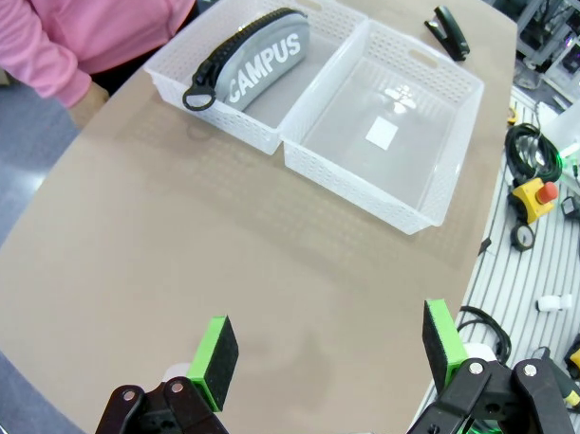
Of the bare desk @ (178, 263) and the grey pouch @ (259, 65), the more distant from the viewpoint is the grey pouch.
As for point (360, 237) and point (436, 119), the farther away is point (436, 119).
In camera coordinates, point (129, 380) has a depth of 34.2 centimetres.
